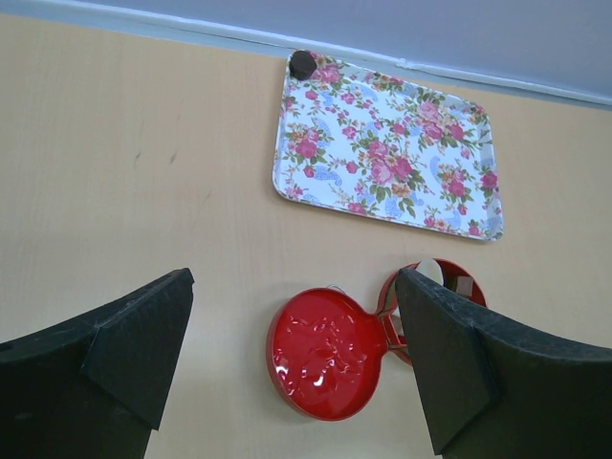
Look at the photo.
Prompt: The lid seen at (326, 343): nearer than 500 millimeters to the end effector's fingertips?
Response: yes

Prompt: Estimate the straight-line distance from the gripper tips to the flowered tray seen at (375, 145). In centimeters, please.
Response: 34.5 centimeters

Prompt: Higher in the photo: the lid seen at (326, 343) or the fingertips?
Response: the fingertips

